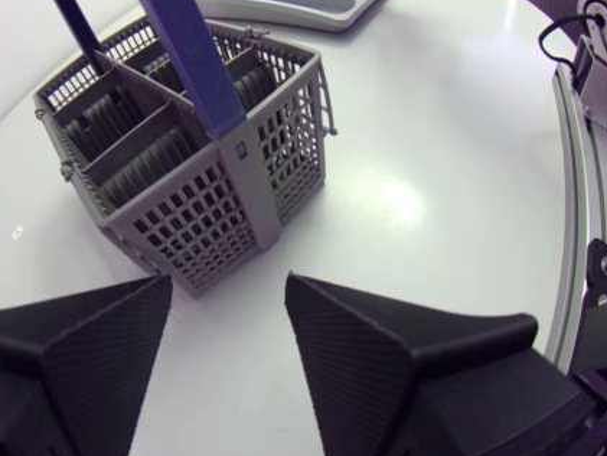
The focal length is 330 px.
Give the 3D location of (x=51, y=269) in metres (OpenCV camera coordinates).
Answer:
(-0.239, 0.046, 0.246)

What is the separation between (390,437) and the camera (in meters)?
0.051

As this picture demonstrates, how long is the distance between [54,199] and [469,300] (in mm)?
416

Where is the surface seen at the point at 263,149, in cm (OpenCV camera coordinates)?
(-2.1, -4.3, 17.4)

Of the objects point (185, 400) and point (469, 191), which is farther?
point (469, 191)

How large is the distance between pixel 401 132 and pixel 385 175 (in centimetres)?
5.4

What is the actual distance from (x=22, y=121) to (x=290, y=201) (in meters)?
0.534

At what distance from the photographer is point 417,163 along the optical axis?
269 mm

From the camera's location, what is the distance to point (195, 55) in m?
0.106

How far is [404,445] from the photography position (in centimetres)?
4.6

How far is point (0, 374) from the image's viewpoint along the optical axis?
0.099 ft

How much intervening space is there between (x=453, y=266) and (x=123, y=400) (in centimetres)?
22.1

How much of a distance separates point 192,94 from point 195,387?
182 mm

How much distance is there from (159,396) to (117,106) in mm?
229

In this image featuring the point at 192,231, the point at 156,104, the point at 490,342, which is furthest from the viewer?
the point at 156,104

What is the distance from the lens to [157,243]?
0.522ft

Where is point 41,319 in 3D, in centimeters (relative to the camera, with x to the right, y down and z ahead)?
(-4.6, 1.8, 4.4)

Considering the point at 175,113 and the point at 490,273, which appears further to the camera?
the point at 490,273

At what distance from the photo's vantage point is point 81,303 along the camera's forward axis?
2.24 inches

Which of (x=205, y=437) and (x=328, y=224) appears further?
(x=328, y=224)

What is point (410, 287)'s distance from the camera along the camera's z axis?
0.716 ft

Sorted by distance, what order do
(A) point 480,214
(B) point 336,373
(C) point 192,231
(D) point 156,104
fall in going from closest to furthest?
1. (B) point 336,373
2. (C) point 192,231
3. (D) point 156,104
4. (A) point 480,214

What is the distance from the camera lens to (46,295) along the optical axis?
9.12 inches
